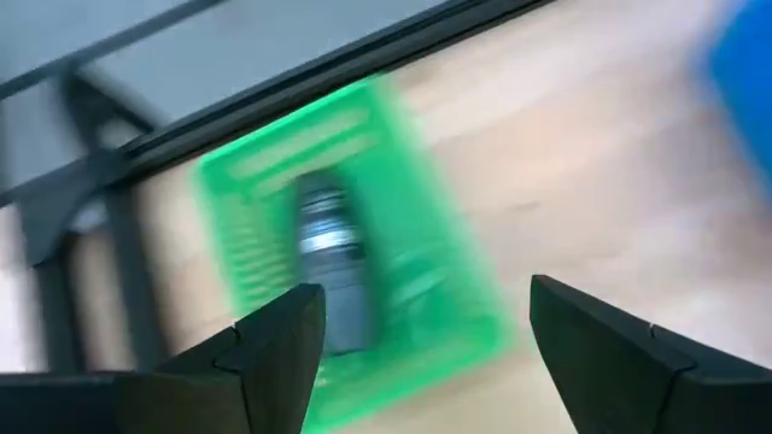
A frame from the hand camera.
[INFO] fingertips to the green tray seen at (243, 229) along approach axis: 11.4 centimetres
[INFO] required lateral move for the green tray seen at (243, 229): left
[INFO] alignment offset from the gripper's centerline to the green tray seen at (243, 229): 9.5 centimetres to the left and 2.7 centimetres down
